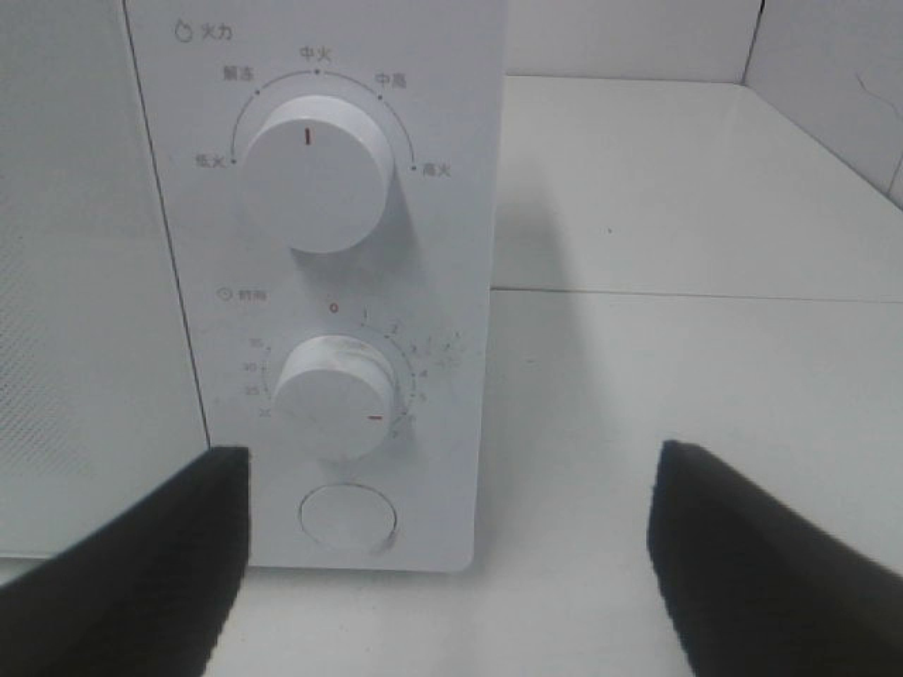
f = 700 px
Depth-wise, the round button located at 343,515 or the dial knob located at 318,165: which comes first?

The dial knob.

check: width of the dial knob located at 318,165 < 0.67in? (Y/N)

N.

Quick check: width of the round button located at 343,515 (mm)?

35mm.

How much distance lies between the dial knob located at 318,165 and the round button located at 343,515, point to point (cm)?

14.0cm.

